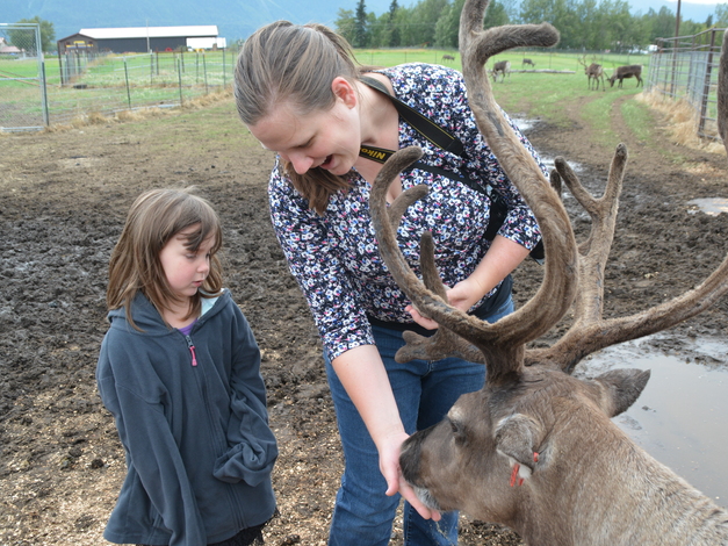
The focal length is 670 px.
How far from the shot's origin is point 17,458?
13.5ft

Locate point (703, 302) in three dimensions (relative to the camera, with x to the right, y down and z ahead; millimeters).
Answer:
(1124, 98, 2160)

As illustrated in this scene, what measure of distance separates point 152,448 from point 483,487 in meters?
1.21

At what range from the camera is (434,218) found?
7.29 feet

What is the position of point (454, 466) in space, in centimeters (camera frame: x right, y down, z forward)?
(31, 65, 224)

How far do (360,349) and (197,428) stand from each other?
789 mm

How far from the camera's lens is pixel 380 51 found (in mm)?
71413

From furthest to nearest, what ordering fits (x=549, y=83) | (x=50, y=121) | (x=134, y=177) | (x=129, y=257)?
(x=549, y=83), (x=50, y=121), (x=134, y=177), (x=129, y=257)

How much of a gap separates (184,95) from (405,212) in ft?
78.1

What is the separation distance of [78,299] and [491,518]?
522cm

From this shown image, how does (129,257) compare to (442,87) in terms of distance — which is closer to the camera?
(442,87)

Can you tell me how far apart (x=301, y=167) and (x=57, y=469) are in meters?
2.90

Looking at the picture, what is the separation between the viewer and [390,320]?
2.51 m

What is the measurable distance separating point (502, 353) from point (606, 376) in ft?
1.54

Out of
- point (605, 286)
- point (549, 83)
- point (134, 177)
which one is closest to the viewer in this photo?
point (605, 286)

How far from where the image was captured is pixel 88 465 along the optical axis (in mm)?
4039

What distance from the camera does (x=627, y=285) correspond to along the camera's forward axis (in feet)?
20.4

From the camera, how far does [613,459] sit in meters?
1.88

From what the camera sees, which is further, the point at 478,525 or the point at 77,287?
the point at 77,287

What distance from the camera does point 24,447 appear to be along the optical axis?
13.8 feet

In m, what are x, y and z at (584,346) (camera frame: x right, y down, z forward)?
(0.75, 0.25, 2.23)

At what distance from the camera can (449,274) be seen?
2375mm

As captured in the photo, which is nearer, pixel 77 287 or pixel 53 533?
pixel 53 533
